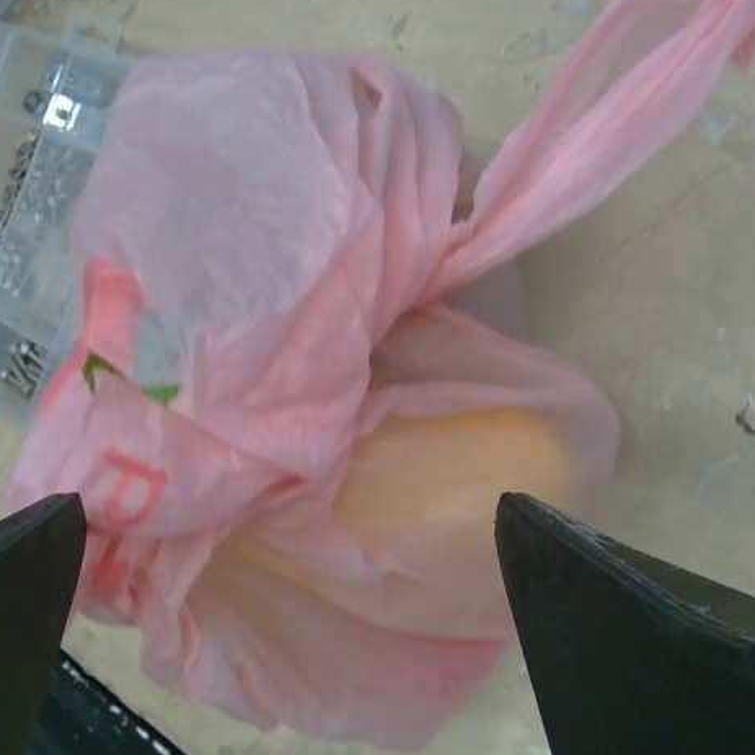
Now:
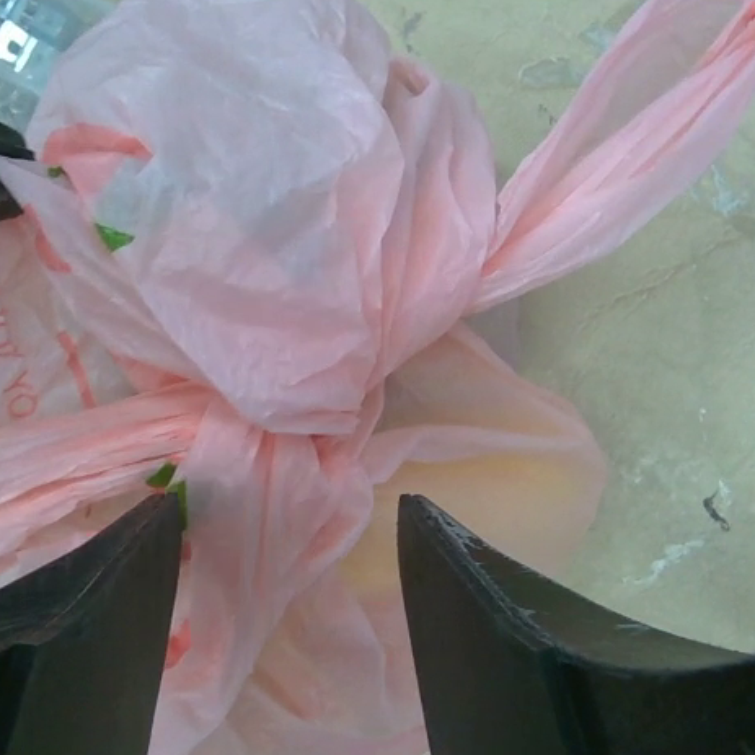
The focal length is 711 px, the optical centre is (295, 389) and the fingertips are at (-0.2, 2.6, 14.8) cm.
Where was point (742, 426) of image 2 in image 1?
out of view
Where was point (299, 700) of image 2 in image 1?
[329, 600]
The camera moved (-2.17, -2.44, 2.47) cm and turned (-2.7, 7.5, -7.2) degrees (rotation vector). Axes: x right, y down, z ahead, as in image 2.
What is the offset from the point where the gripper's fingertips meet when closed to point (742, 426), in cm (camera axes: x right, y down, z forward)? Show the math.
Match in image 1: out of view, so can't triangulate
Estimated depth ≈ 24.8 cm
Right of the camera ≈ 15.8 cm
Down from the camera ≈ 1.3 cm
From the fingertips = (right, down, depth) − fingertips = (15.8, 1.3, 24.8) − (-0.2, 2.6, 14.8) = (16.0, -1.3, 10.0) cm
Between the fingers? no
